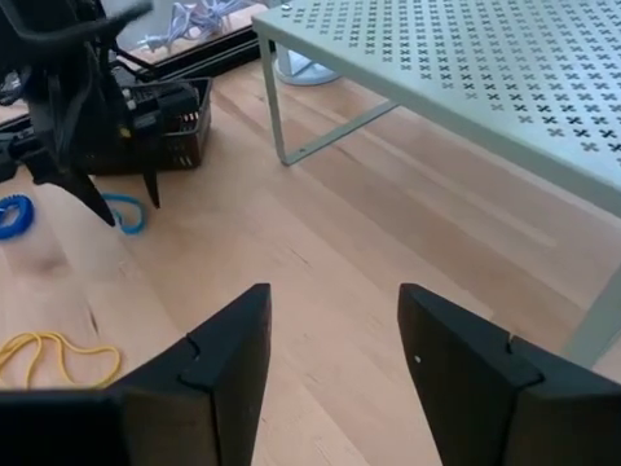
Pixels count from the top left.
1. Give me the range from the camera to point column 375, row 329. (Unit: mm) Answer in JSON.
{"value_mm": 308}
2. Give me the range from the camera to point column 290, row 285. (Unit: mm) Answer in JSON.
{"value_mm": 340}
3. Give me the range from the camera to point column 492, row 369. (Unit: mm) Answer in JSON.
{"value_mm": 66}
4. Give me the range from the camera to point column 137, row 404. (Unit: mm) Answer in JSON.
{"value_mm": 37}
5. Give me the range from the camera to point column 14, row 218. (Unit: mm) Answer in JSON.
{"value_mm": 422}
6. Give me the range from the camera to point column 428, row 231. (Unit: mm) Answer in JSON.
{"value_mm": 367}
